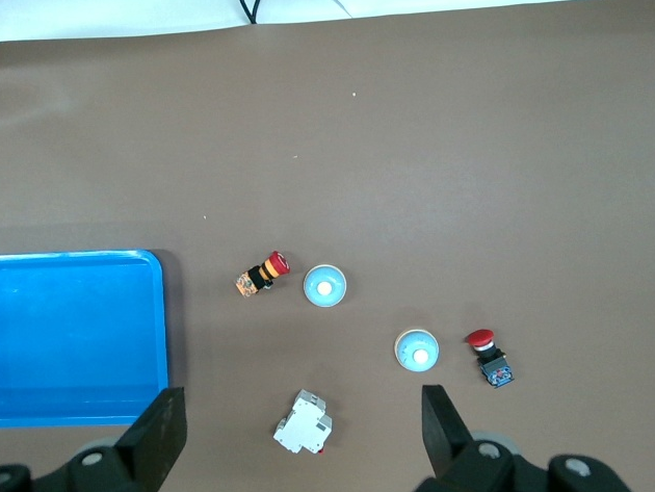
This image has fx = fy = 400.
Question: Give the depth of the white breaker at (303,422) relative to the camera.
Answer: 58.3 centimeters

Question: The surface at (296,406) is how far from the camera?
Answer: 58.5 centimeters

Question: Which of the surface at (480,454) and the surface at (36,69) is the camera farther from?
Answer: the surface at (36,69)

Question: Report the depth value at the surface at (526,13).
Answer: 58.6 centimeters

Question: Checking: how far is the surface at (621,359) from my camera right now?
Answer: 58.9 centimeters

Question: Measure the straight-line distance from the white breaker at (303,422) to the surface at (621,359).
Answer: 48.1 centimeters

